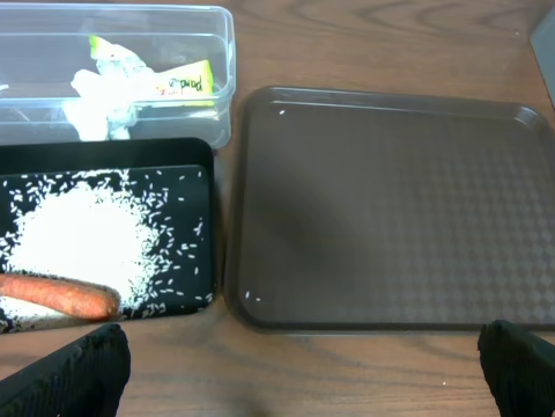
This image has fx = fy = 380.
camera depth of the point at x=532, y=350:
7.2 cm
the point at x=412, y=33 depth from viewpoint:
54.8 cm
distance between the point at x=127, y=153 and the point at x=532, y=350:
41.0 cm
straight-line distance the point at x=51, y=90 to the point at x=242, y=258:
31.9 cm
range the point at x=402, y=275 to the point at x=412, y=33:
37.6 cm
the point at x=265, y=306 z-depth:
37.0 cm
